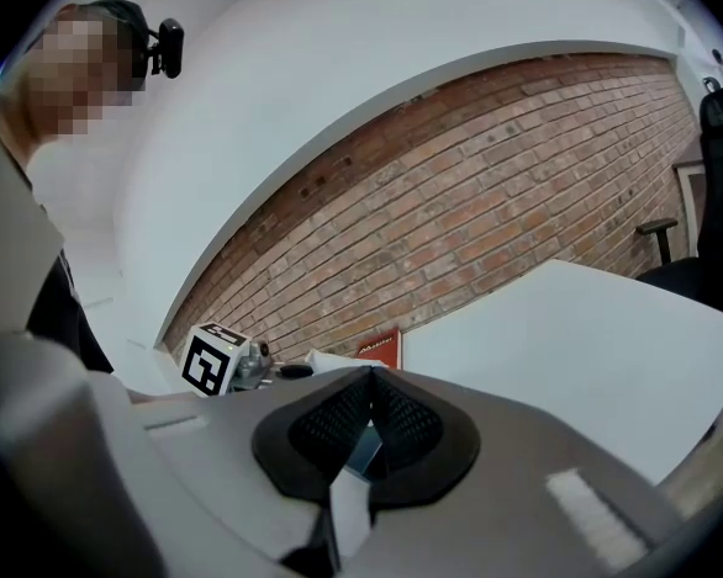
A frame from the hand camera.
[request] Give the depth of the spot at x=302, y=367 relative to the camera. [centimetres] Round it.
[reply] About 23 centimetres
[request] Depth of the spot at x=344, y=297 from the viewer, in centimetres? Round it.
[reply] About 69 centimetres
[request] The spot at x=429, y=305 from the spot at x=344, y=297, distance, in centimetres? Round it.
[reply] About 31 centimetres
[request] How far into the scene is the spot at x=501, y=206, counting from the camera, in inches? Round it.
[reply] About 18 inches
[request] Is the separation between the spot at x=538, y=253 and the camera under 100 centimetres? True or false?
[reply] True
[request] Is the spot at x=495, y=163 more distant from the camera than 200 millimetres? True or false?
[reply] True
